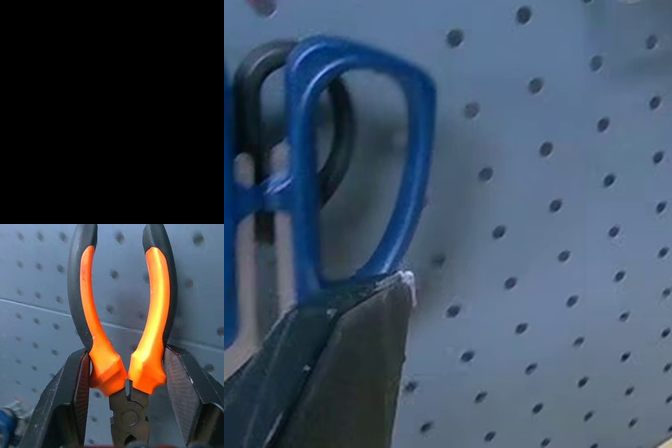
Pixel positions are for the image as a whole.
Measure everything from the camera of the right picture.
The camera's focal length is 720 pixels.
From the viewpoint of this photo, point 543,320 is 293 mm away.
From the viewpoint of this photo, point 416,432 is 292 mm away.
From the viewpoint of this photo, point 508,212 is 260 mm away.
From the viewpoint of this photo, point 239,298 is 190 mm away.
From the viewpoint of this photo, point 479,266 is 266 mm away.
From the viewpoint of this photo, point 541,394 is 314 mm away.
